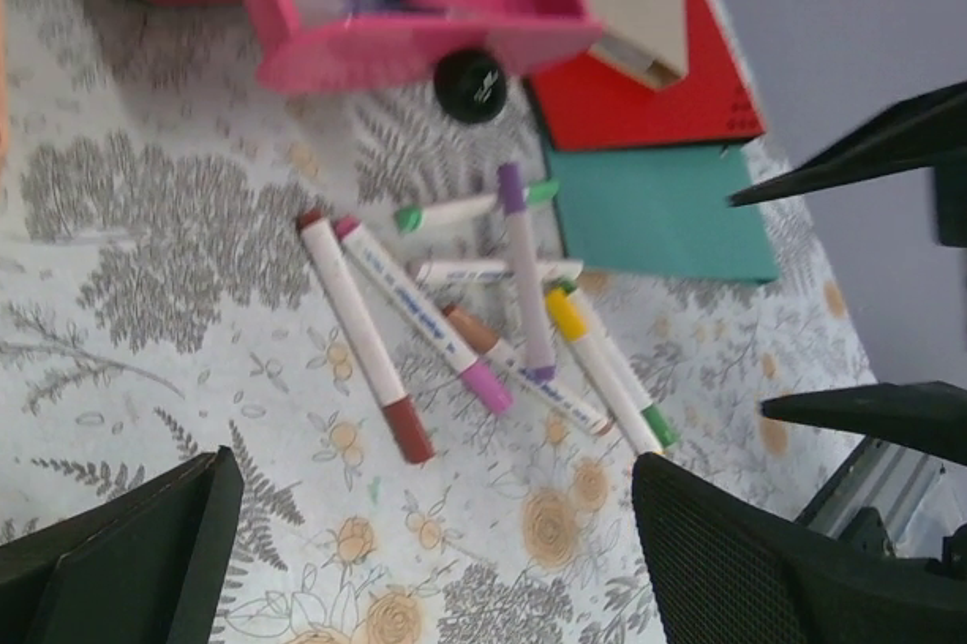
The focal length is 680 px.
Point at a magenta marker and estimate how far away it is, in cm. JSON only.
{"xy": [384, 272], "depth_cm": 31.7}
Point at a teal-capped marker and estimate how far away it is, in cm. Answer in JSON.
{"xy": [662, 430], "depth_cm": 41.9}
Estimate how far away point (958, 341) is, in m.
0.68
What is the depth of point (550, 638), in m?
0.34
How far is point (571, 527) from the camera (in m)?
0.36
